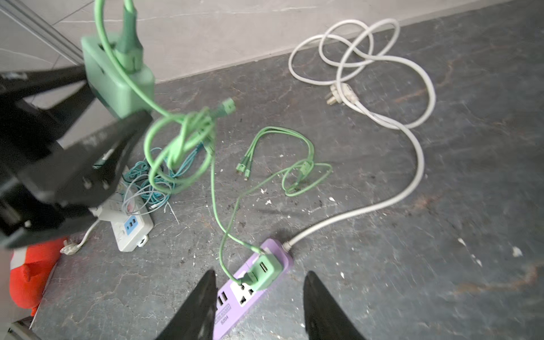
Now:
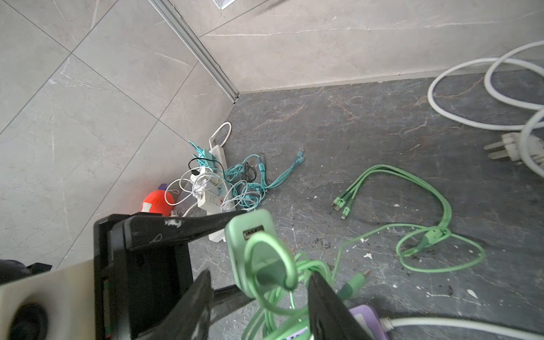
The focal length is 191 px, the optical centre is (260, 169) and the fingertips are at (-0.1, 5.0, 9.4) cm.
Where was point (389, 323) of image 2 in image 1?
[288, 245]
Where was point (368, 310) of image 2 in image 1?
[272, 242]
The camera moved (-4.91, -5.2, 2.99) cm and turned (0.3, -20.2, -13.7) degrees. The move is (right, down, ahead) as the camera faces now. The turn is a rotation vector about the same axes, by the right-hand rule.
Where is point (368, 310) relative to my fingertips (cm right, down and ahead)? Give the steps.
In image 1: (272, 242)
Lens distortion: small
Corrected for the turn = (272, 242) rotated by (-0.3, 20.2, 13.7) degrees = (324, 258)
Shift in y = 258 - 310 = -52 px
Pixels from centre = 258 - 169 = 89 px
Depth = (focal length * move down - pixels from centre * move ahead) / shift = (191 * (-5.2) - 89 * 2.99) / (-52) = (-993.2 - 266.11) / (-52) = -1259.31 / (-52) = 24.2 cm
Right of the camera ≈ 13.8 cm
Down from the camera ≈ 16.8 cm
Offset = (right, down, depth) - fingertips = (13.8, 16.8, 24.2) - (-0.1, 5.0, 9.4) = (13.9, 11.8, 14.8) cm
Is that point where the fingertips would close? no
